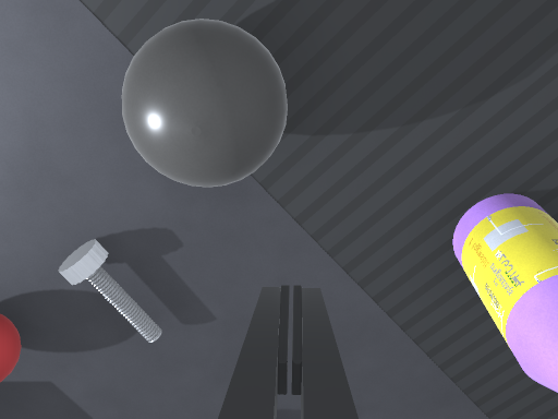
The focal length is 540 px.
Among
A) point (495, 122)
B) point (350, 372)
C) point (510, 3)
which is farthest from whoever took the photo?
point (350, 372)

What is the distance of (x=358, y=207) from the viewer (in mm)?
280

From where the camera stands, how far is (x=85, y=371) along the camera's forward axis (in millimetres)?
326

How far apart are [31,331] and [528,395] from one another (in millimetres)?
306

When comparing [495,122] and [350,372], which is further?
[350,372]

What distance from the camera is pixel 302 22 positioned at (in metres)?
0.238

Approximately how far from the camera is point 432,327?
31.5cm

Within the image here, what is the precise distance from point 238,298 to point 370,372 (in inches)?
3.81

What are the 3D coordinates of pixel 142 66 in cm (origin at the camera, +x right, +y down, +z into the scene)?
(-5.0, -5.2, 19.5)

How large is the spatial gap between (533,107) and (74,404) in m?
0.313

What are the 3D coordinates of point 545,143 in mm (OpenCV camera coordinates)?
(131, -33, 265)

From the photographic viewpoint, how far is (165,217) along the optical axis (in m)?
0.280

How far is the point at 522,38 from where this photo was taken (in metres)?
0.243

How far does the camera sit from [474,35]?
0.242 meters

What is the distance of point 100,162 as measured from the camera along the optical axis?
0.873 ft

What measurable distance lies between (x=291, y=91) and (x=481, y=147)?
98mm

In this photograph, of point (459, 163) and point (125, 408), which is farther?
point (125, 408)

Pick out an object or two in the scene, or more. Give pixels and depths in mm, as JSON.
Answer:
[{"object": "bolt", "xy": [92, 270], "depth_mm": 268}, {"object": "ball", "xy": [204, 103], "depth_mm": 187}, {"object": "bottle", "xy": [516, 276], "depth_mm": 226}]
